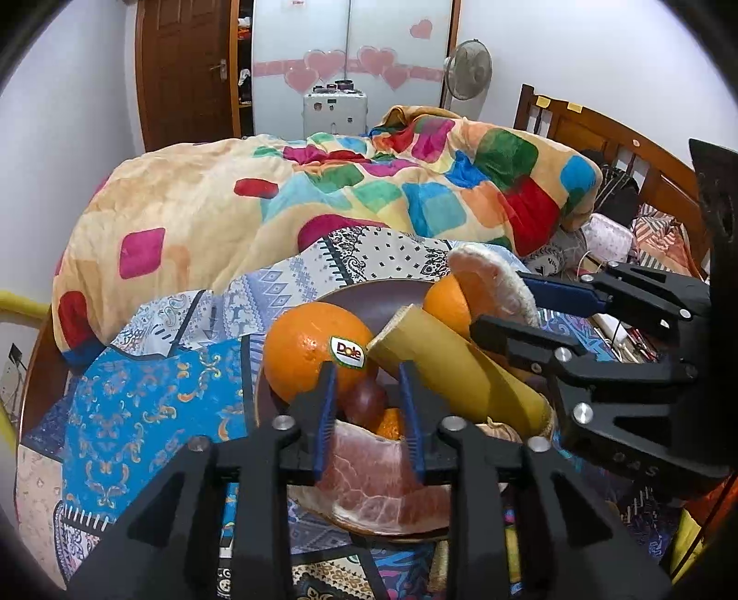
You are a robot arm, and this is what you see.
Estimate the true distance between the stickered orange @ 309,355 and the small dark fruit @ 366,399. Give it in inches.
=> 1.4 inches or so.
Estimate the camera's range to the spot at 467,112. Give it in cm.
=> Roughly 156.7 centimetres from the viewpoint.
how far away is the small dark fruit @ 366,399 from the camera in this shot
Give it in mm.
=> Close to 136 millimetres.
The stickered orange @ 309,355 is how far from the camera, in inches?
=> Looks like 5.3 inches.
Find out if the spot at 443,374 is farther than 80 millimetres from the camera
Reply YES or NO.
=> YES
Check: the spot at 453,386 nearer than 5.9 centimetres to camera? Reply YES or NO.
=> NO
